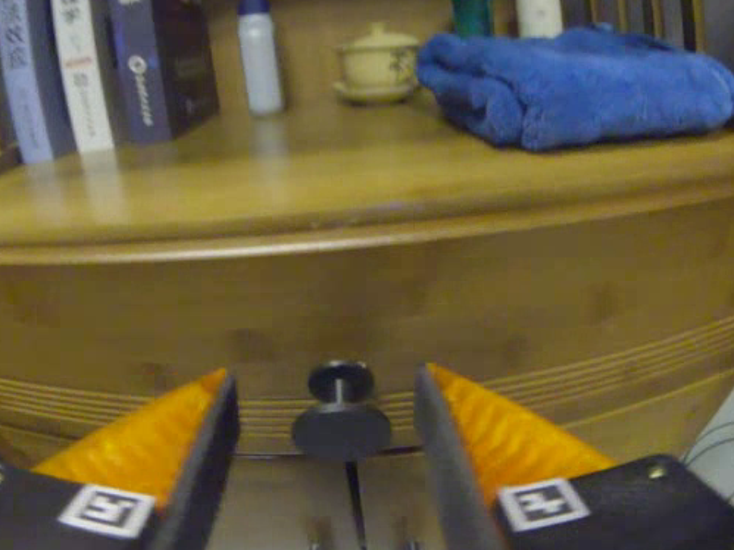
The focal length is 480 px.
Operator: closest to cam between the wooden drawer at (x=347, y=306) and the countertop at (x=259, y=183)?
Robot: the wooden drawer
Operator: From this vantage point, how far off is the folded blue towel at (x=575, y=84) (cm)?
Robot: 20.2 cm
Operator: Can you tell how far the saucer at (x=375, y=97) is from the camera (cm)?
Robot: 38.2 cm
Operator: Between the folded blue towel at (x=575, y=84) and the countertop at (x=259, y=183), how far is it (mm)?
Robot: 164 mm
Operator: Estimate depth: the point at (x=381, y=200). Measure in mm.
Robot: 183 mm
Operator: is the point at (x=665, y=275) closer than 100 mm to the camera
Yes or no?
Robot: no
